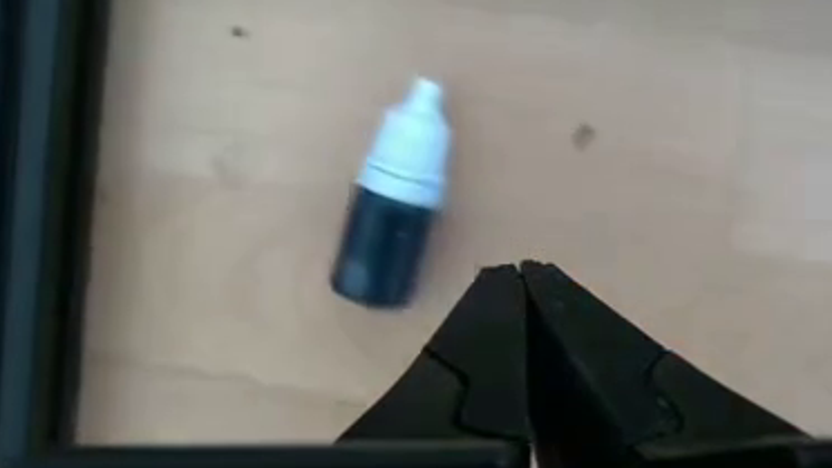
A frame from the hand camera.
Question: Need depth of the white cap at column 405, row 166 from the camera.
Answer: 0.15 m

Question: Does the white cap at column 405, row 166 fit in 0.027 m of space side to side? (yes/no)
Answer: Yes

